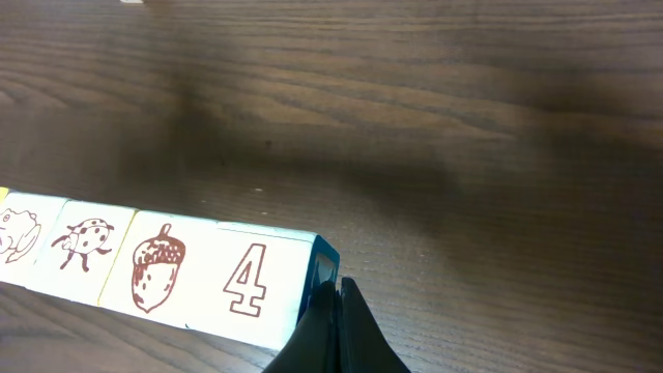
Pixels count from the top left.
**quick check: the surface at [442, 193] or the surface at [87, 36] closer to cam?**
surface at [442, 193]

**In this photo, does the surface at [430, 142] lie less than 20 inches from the point the shot was taken from? Reply YES or NO.**
YES.

**camera to the surface at [450, 225] distance pls
I need it in inches.**
8

**Estimate how far the surface at [450, 225] lies from the surface at [626, 317] in the physical scene. I need it in inches.**
4

**Give the depth of the surface at [597, 254] relative to the camera. I need it in inches.**
7

